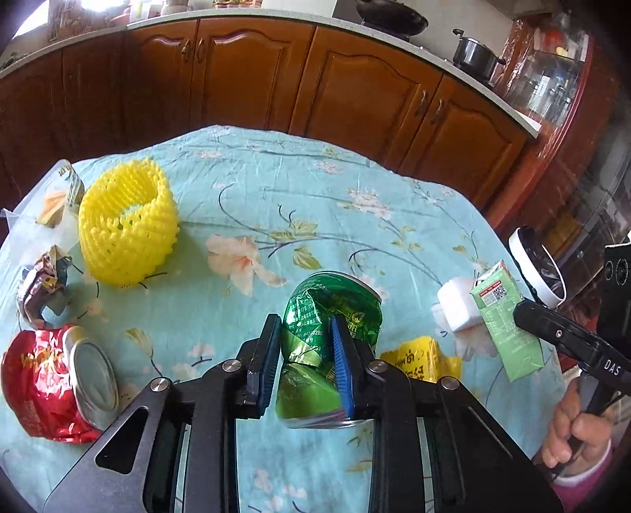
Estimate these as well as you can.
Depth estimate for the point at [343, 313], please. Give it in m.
The camera is 0.125 metres from the point at [343, 313].

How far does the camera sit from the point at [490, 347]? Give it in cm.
I'd estimate 20.1 centimetres.

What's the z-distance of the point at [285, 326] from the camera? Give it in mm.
The point at [285, 326] sits about 116 millimetres away.

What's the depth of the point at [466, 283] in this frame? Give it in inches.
Looks like 8.4 inches.

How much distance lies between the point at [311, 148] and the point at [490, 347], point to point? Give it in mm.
502 millimetres or so.

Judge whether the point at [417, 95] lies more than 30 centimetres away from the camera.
yep

